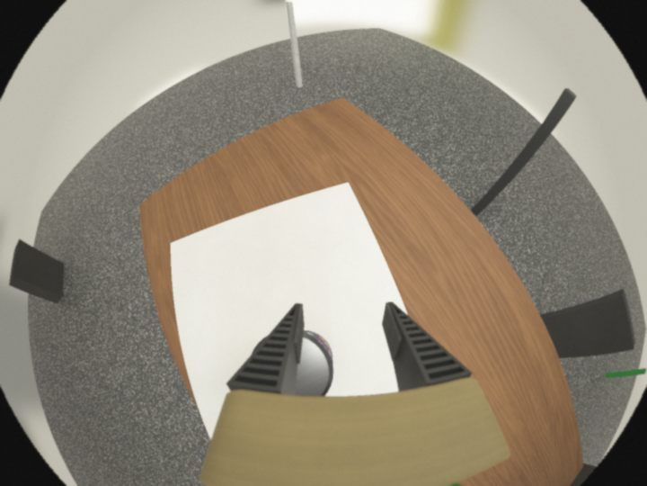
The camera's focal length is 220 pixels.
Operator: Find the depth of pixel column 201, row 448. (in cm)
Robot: Estimated at 76.3 cm.
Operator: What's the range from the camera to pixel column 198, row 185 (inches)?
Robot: Somewhere near 14.9 in.
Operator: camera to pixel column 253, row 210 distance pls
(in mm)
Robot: About 349 mm from the camera.
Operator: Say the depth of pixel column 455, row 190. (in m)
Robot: Close to 1.383 m.
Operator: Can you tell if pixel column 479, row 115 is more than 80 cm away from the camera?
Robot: yes
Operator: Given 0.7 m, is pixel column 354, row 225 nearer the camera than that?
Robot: yes
